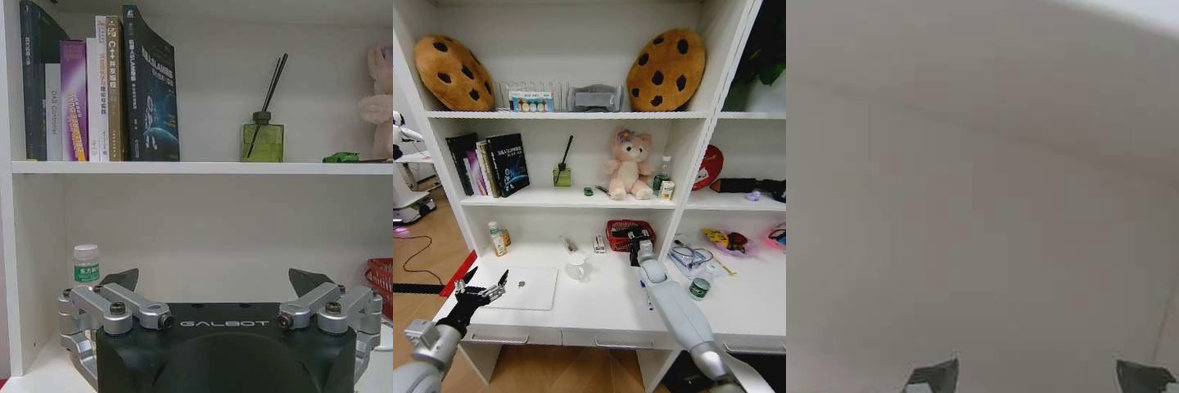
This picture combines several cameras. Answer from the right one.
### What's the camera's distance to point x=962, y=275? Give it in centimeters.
40.8

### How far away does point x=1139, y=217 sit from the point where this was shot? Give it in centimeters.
40.7

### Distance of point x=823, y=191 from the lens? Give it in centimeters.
41.3

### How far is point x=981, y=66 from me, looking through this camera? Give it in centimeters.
25.8

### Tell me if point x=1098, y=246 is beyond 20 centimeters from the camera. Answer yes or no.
Yes.

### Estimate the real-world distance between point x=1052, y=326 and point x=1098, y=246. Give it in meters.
0.067

